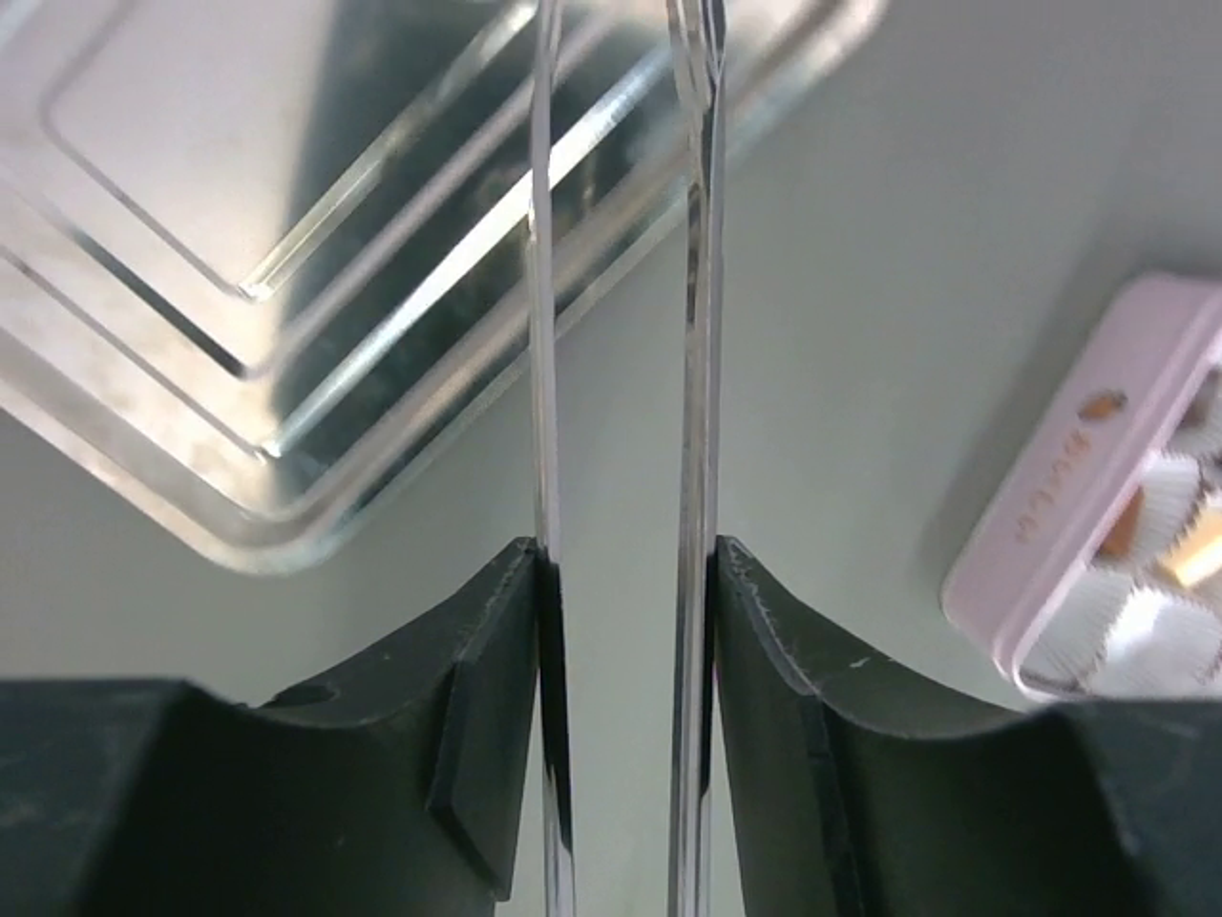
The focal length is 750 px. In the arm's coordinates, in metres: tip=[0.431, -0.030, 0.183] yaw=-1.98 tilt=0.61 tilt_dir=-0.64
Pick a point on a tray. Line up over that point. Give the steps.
Tray: pixel (264, 201)
Spot straight below the gripper: (568, 399)
Gap right in the image ≈ -0.108 m
Gap up in the image ≈ 0.078 m
Image right, in the arm's axes = (cos(yaw), sin(yaw)) = (cos(-1.98), sin(-1.98)) = (-0.398, -0.917)
Image up, in the arm's axes = (-sin(yaw), cos(yaw)) = (0.917, -0.398)
Move = gap right · image right + gap up · image up = -0.108 · (-0.398, -0.917) + 0.078 · (0.917, -0.398) = (0.115, 0.068) m
Target = tip + move = (0.431, -0.030) + (0.115, 0.068) = (0.546, 0.038) m
Length of the move = √(0.115² + 0.068²) = 0.134 m
Lined up already (within 0.02 m)? 0.134 ≥ 0.02, so no
